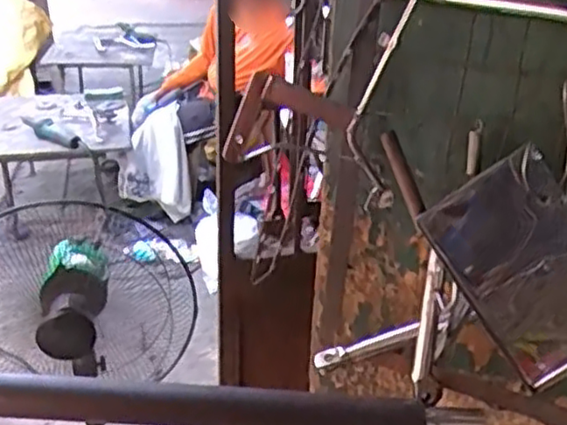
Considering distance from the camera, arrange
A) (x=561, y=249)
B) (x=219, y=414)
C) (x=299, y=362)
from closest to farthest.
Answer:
(x=561, y=249), (x=219, y=414), (x=299, y=362)

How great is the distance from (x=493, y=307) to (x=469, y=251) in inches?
2.87

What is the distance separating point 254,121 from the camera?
95.8 centimetres

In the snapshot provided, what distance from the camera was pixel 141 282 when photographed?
251.0cm

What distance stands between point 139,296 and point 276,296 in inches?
55.83

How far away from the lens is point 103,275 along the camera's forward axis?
1285mm

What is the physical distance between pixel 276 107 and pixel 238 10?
5.395 feet

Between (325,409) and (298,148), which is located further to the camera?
(298,148)

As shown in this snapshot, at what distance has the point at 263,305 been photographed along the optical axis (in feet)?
3.786

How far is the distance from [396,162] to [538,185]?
142 millimetres

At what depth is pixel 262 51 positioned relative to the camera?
2745 millimetres

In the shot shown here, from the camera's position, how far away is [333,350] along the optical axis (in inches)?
33.96

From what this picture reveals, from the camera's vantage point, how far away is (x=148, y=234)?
2870 mm

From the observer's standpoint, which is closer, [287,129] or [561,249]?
[561,249]

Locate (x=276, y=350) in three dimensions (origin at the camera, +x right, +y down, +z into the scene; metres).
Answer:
(-0.011, 0.235, 1.189)

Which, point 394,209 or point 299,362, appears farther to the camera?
point 299,362

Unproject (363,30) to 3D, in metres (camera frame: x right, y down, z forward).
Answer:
(0.087, -0.198, 0.755)

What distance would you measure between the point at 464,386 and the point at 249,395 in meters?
0.256

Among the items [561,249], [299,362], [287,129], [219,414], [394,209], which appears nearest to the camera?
[561,249]

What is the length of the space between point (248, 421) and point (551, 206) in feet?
1.326

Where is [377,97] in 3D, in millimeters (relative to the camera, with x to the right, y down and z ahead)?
(113, -138, 835)

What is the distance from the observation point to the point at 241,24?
2.591 meters

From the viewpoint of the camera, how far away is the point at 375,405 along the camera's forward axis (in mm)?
778
